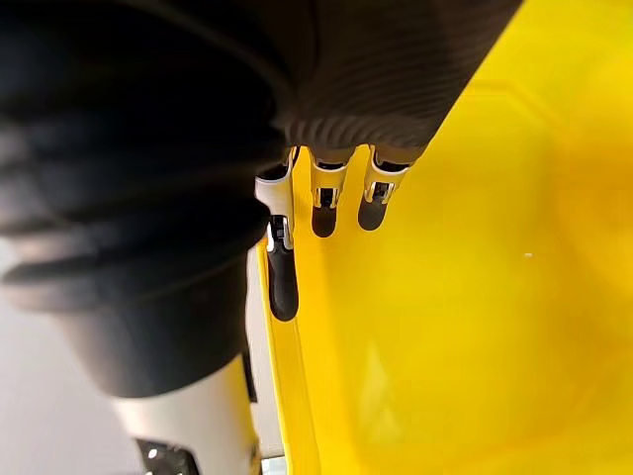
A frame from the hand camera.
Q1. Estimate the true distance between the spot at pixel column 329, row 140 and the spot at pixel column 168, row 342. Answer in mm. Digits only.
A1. 62

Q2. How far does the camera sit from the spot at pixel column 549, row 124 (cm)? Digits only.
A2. 25.7

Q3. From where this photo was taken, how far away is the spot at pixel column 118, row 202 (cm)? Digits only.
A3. 4.2

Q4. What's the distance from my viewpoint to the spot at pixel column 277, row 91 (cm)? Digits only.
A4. 5.1

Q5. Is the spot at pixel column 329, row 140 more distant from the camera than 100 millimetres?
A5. no

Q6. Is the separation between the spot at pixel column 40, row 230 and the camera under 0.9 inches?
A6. no

